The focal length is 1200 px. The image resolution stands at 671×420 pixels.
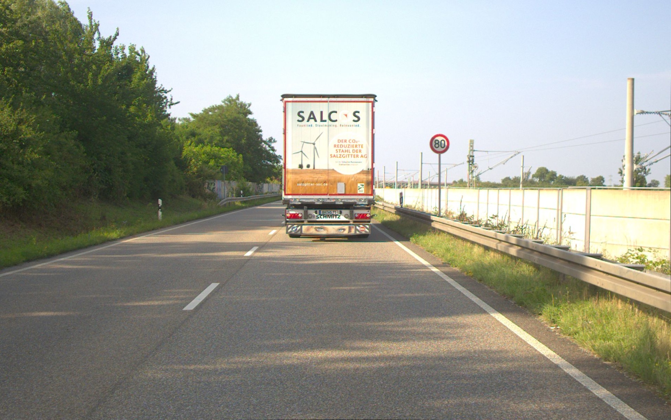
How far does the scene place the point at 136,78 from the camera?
6715 cm

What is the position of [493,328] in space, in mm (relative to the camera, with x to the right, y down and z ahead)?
(1799, 1364, 13391)

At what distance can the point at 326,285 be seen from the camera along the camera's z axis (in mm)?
19039

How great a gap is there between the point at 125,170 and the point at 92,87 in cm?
658

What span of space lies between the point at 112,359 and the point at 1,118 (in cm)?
2710

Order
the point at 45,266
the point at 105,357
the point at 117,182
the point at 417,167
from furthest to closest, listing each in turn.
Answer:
the point at 117,182 > the point at 417,167 > the point at 45,266 > the point at 105,357

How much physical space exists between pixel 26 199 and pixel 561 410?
96.5 ft

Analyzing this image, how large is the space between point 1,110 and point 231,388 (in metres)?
31.4

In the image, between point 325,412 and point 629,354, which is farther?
point 629,354

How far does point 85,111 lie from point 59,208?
13.0 metres

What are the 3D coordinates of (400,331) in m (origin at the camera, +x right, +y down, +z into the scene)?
(0.73, 1.35, 13.00)

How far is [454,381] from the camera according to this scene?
31.8ft

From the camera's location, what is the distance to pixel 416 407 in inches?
334

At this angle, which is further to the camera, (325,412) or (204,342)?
(204,342)

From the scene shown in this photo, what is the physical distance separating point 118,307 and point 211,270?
7244mm

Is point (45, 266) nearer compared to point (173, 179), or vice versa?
point (45, 266)

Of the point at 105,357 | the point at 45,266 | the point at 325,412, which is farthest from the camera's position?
the point at 45,266

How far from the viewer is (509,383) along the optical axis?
31.4 ft

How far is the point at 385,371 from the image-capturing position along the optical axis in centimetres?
1013

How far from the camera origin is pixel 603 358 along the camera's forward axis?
10.9 metres

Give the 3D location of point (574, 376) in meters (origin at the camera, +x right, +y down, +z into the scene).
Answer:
(2.01, 1.41, 9.99)

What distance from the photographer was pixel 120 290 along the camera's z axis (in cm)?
1769

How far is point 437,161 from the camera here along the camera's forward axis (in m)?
34.9
